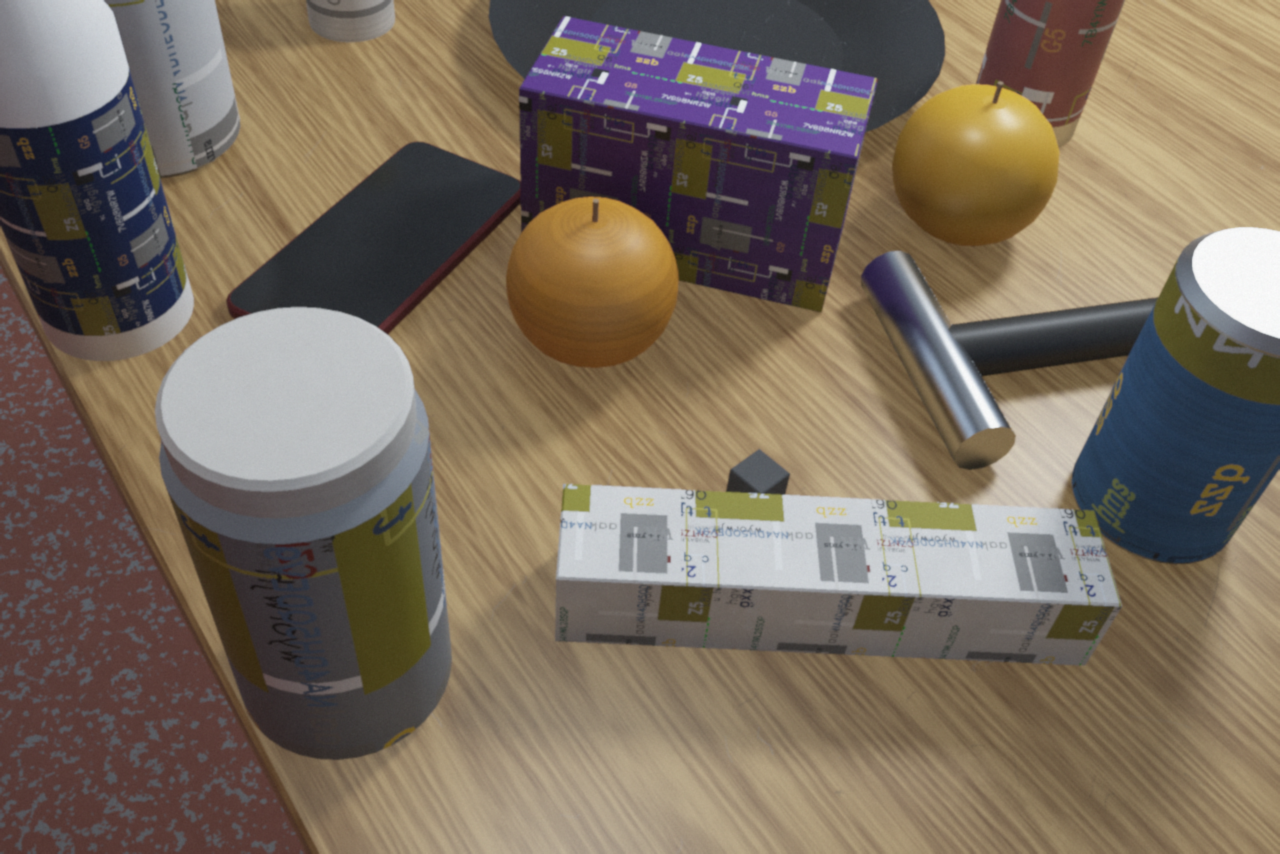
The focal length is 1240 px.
<question>please estimate depth for the jar at pixel (312, 525)
[centimetres]</question>
<answer>32.0</answer>
<question>Find the depth of the box at pixel (831, 575). [centimetres]</question>
<answer>42.8</answer>
<question>Depth comparison between the spot at (647, 331) and the can at pixel (1192, 407): which is farther?</question>
<answer>spot at (647, 331)</answer>
<question>Judging from the image, how far is the box at pixel (831, 575) from the spot at (1107, 112)? [centimetres]</question>
<answer>41.1</answer>
